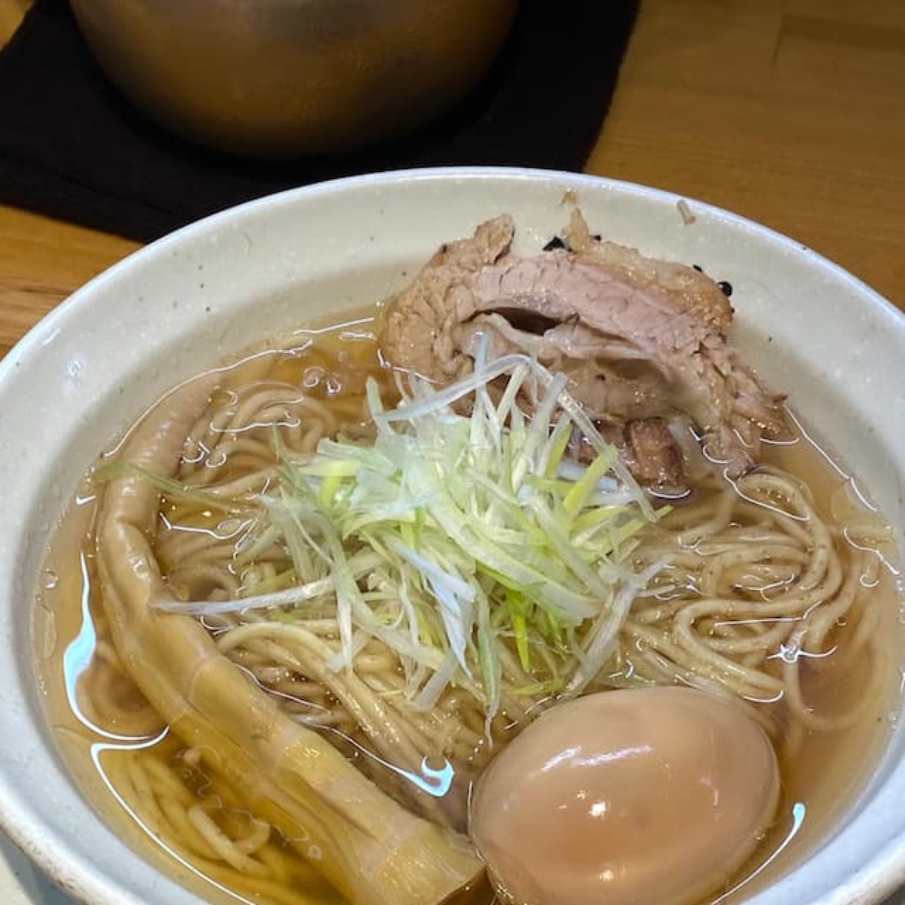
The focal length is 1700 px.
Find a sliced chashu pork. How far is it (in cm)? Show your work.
Location: (593, 336)
Edge pixels: (418, 274), (782, 404)
Span in the image = √((782 - 418)² + (404 - 274)²) = 387 px
Actual span ≈ 8.0 cm
Distance = focal length · actual span / span in the image = 1700 · 8.0 / 387 = 35.1 cm
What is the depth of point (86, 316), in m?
0.343
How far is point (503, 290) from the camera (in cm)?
35.4
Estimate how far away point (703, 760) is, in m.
0.299
